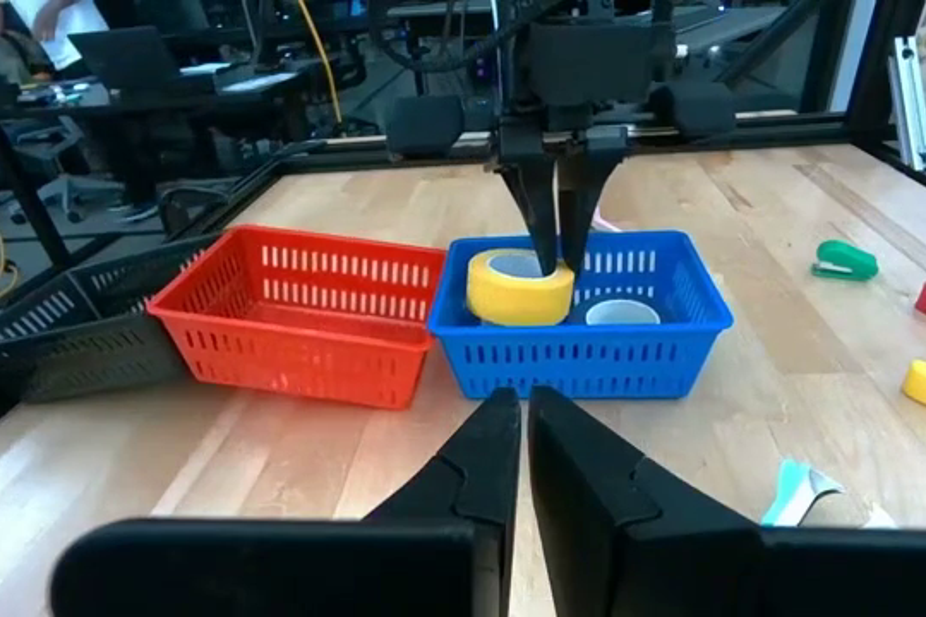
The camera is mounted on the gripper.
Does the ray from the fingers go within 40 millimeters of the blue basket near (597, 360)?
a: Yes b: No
b

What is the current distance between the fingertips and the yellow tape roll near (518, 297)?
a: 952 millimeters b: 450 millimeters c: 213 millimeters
c

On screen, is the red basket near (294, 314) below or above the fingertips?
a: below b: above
b

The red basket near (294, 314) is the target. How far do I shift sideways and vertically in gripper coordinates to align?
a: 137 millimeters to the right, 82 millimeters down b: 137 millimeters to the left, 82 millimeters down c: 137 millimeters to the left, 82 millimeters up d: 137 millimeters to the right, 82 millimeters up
b

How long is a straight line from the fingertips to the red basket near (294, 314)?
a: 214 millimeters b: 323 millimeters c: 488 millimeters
b

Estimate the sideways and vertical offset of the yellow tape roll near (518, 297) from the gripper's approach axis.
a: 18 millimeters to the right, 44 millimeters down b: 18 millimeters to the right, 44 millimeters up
a

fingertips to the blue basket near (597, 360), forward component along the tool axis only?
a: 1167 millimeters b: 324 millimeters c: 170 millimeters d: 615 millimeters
c

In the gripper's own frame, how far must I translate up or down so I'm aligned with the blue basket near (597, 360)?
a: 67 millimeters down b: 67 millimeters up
a

